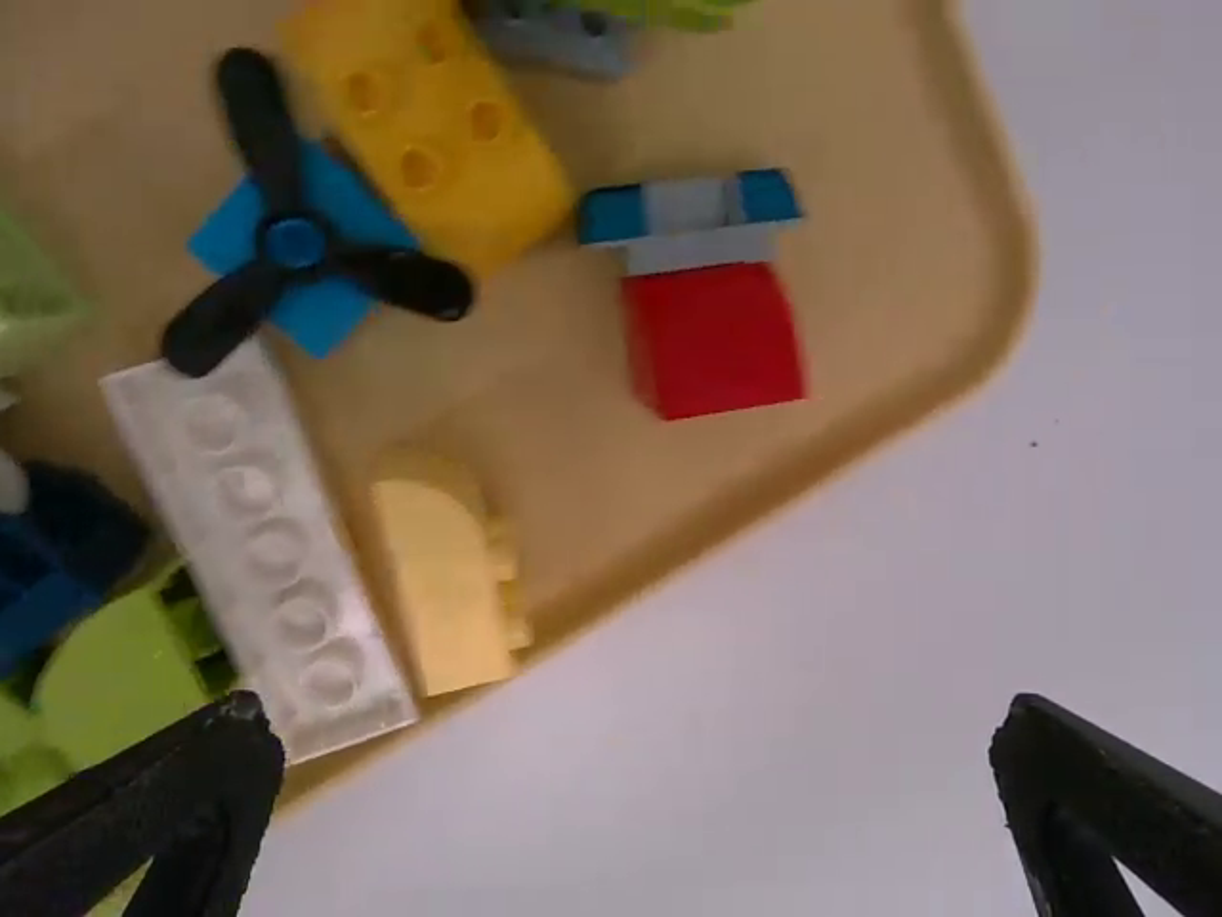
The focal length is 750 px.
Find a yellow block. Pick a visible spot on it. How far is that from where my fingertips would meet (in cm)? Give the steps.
Where the fingertips would meet: at (631, 736), depth ~ 9.5 cm
Yellow block: at (413, 96), depth ~ 14.3 cm
Ahead = object depth - fingertip depth = 14.3 - 9.5 = 4.8 cm
Right of the fingertips ~ -4.2 cm
Down from the fingertips ~ -10.6 cm
Straight-line distance = sqrt(ahead**2 + right**2 + down**2) = sqrt(4.8**2 + (-4.2)**2 + (-10.6)**2) = 12.4 cm
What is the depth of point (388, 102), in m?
0.14
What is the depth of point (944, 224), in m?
0.19
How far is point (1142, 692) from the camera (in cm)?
23.8
